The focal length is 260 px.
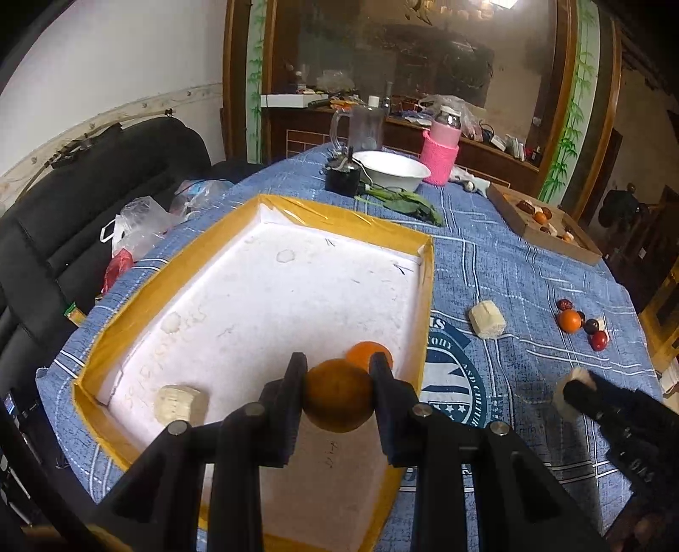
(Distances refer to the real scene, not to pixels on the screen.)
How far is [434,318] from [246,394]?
0.18 meters

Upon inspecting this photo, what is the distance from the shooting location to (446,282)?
0.29m

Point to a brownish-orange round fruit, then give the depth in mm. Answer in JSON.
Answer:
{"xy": [338, 395], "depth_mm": 92}

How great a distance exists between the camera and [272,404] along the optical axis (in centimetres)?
8.2

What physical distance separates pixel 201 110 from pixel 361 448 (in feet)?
5.25

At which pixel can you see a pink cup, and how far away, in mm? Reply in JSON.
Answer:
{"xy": [440, 157], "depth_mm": 471}

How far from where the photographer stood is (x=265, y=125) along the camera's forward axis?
1.00 metres

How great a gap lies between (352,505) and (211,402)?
0.400ft

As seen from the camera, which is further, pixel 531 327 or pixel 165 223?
pixel 165 223

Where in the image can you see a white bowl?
(391, 170)

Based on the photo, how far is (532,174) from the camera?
725 mm

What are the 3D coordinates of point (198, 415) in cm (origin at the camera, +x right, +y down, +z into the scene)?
(-9.3, 8.2, 14.4)

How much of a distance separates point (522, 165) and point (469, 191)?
503 mm

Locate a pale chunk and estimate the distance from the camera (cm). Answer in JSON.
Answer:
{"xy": [180, 404], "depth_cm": 13.2}

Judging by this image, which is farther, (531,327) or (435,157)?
(435,157)

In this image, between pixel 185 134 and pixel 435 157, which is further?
pixel 185 134

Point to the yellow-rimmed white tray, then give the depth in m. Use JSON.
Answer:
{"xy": [251, 204], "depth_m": 0.303}

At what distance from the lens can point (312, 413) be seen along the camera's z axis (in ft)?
0.32

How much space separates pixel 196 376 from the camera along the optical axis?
176 mm

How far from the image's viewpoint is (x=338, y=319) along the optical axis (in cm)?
23.4

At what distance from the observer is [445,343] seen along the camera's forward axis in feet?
0.74

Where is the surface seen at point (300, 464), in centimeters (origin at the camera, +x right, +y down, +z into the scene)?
(-2.4, 11.3, 14.3)
